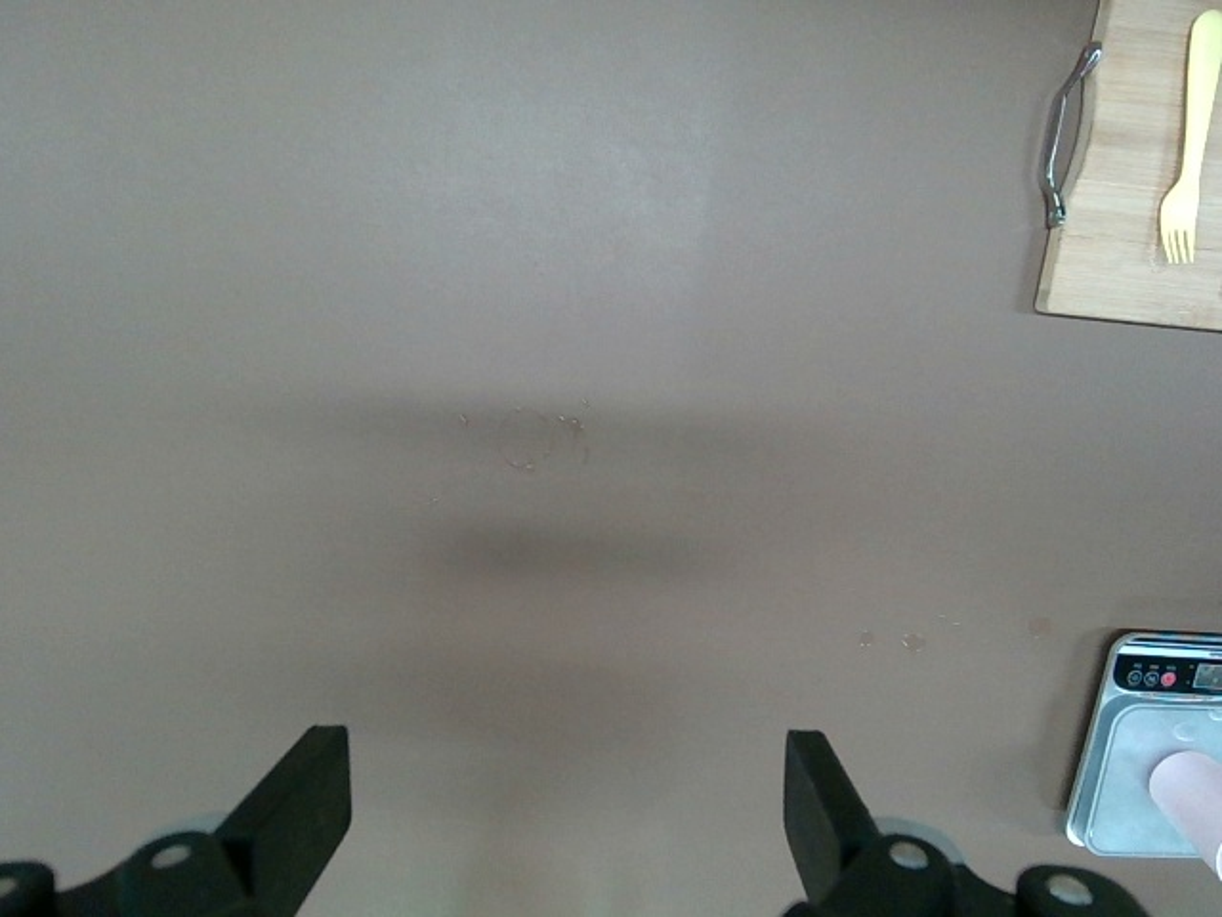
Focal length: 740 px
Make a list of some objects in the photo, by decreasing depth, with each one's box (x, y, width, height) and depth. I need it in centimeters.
silver kitchen scale: [1065, 632, 157, 226]; 60.4 cm
wooden tray: [1037, 0, 185, 331]; 52.7 cm

